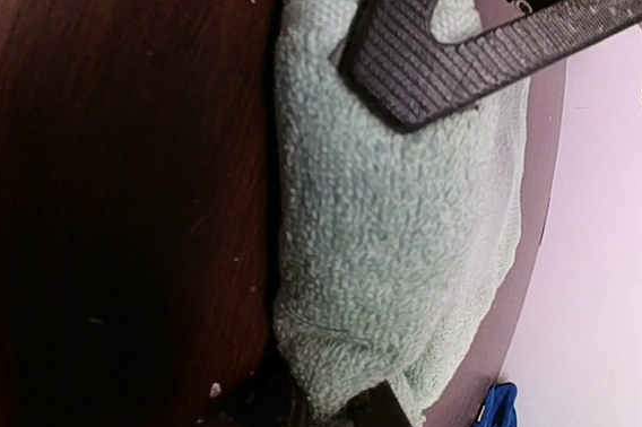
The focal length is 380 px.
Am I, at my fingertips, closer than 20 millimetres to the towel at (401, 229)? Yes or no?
No.

